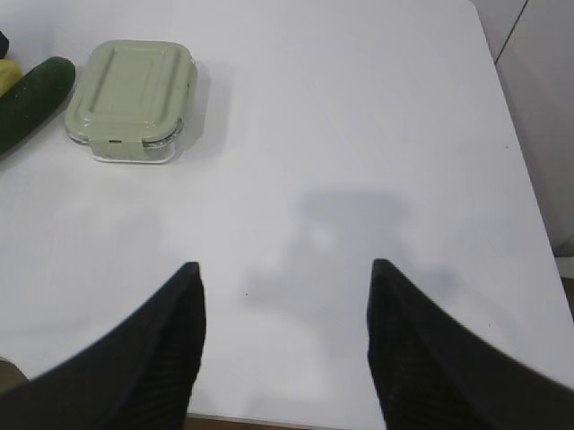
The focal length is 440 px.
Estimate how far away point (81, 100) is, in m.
0.40
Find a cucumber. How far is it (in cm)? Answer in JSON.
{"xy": [40, 91], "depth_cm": 43.5}
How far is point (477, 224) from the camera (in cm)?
41.5
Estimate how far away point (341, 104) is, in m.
0.50
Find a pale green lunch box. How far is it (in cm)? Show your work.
Pixel: (130, 107)
Opposite edges: (76, 91), (189, 110)
Apparent size = √((189 − 76)² + (110 − 91)²) = 115 px
True size ≈ 10.2 cm
Distance = focal length × true size / apparent size = 440 × 10.2 / 115 = 39.0 cm
